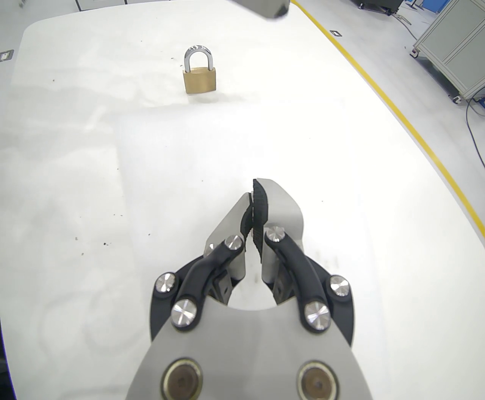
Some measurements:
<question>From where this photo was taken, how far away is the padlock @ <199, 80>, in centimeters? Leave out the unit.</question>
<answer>25.3</answer>
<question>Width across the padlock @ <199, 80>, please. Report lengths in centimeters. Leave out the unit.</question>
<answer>4.3</answer>
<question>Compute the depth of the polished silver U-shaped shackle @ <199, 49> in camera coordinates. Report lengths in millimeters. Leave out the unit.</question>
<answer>230</answer>
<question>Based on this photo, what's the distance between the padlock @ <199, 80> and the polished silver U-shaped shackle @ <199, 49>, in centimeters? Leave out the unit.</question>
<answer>3.8</answer>
